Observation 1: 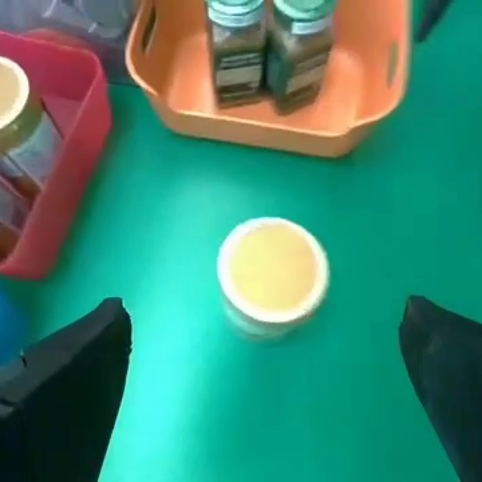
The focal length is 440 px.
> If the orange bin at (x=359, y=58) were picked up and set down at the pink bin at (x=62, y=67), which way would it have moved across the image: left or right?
Left.
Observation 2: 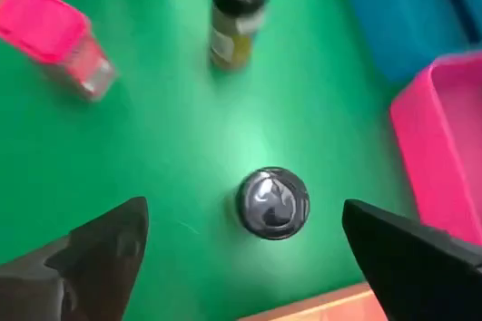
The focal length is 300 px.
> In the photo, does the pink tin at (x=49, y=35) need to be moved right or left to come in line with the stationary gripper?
Right.
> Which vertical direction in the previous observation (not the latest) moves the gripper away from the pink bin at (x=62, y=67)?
Down.
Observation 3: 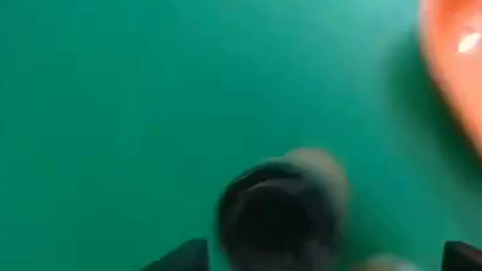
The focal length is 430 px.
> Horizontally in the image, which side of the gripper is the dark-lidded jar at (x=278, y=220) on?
Left.
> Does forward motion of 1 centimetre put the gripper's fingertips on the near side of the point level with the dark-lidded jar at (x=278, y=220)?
Yes.
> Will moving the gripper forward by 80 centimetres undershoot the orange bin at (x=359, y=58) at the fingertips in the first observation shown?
No.
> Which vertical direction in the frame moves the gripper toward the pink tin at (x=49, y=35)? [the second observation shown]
Up.
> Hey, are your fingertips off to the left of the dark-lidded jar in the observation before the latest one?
Yes.
